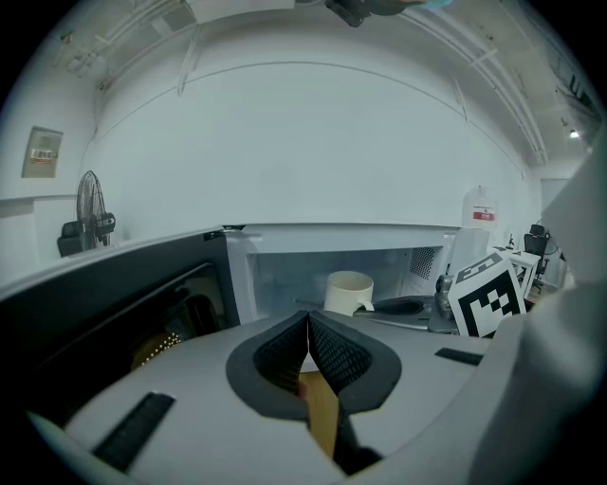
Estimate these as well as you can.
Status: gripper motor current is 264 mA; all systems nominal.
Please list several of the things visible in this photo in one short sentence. The photo shows a gripper, an open microwave, a cream mug, a fan and a block with a black-and-white marker.
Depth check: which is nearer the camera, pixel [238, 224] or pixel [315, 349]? Pixel [315, 349].
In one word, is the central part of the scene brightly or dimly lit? Brightly
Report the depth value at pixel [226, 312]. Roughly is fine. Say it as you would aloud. Eleven centimetres.
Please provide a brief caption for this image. Gripper facing an open microwave and a mug
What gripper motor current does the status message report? 264 mA
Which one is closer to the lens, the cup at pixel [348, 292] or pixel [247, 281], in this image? Pixel [247, 281].
